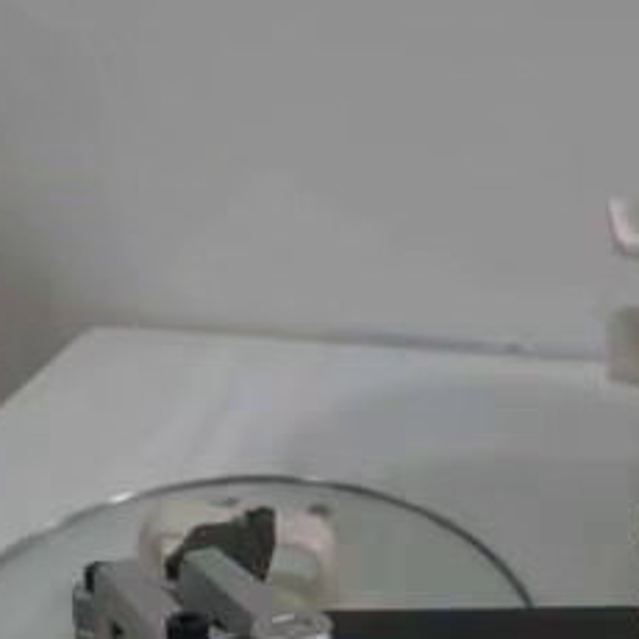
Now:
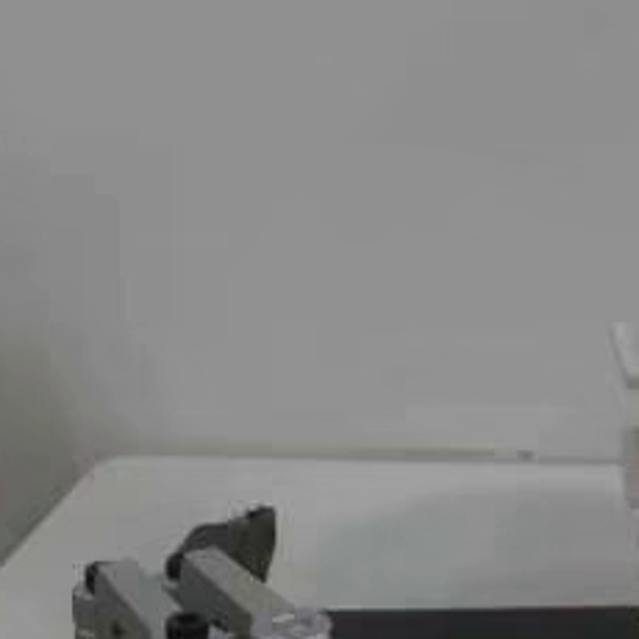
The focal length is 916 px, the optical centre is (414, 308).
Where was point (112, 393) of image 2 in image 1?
[101, 264]
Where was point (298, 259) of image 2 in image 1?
[295, 136]
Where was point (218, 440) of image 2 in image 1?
[206, 317]
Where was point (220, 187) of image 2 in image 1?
[219, 56]
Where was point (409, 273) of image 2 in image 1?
[408, 157]
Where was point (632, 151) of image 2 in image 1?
out of view
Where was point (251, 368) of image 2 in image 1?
[243, 245]
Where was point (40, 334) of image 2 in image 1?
[30, 200]
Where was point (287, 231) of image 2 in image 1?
[285, 107]
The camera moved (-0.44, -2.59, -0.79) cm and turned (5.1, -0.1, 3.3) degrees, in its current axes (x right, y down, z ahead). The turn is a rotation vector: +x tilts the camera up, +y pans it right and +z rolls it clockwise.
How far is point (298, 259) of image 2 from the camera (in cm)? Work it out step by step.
Match in image 1: (295, 136)
Lens distortion: small
Without the rotation = (295, 136) rotated by (-5.1, 0.1, -3.3) degrees = (291, 226)
Parallax in y = 226 − 259 = -33 px
Pixels from centre = 226 − 308 = -82 px
Depth = (focal length × move down − pixels from centre × move ahead) / parallax = (916 × (-2.59) − (-82) × (-0.79)) / (-33) = (-2372.44 − 64.78) / (-33) = -2437.22 / (-33) = 73.9 cm
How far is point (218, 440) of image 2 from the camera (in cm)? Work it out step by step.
Match in image 1: (206, 317)
Lens distortion: small
Without the rotation = (206, 317) rotated by (-5.1, 0.1, -3.3) degrees = (210, 411)
Parallax in y = 411 − 440 = -29 px
Pixels from centre = 411 − 308 = 103 px
Depth = (focal length × move down − pixels from centre × move ahead) / parallax = (916 × (-2.59) − 103 × (-0.79)) / (-29) = (-2372.44 − (-81.37)) / (-29) = -2291.07 / (-29) = 79.0 cm
